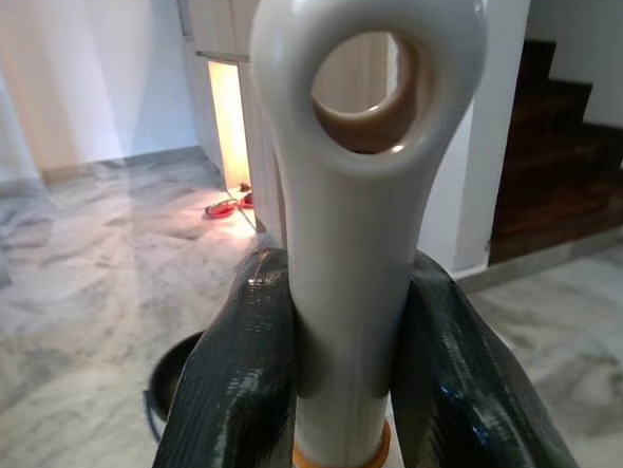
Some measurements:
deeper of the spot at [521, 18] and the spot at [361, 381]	the spot at [521, 18]
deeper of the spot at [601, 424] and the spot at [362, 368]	the spot at [601, 424]
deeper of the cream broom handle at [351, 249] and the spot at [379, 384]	the spot at [379, 384]
